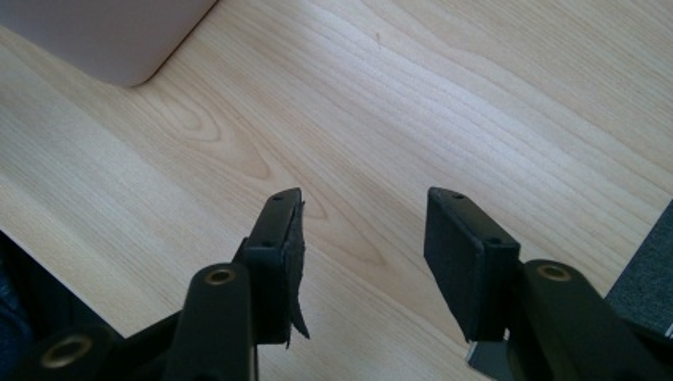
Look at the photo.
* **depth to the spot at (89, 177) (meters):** 0.200
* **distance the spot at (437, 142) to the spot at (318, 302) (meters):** 0.110
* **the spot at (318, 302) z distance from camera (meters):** 0.186
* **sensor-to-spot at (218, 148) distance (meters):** 0.199
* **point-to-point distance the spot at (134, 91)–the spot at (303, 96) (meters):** 0.102
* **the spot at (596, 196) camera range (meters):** 0.185
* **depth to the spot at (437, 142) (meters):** 0.193
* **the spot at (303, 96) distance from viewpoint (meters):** 0.200
